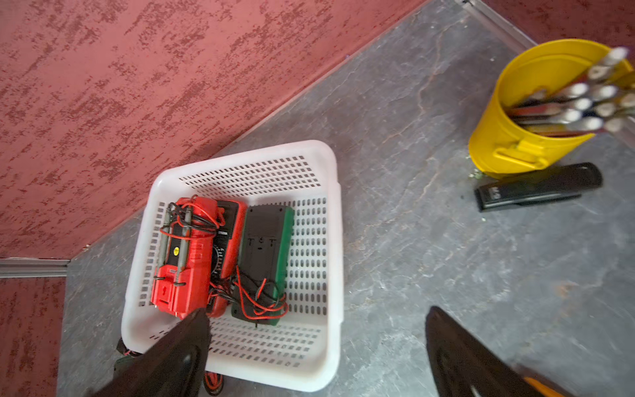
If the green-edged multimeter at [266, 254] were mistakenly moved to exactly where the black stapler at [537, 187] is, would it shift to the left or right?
right

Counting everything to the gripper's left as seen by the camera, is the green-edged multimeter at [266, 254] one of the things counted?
yes

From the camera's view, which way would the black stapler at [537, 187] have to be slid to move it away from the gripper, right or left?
right

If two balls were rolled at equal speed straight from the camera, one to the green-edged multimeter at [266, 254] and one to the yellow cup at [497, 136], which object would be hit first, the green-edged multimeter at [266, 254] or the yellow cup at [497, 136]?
the yellow cup

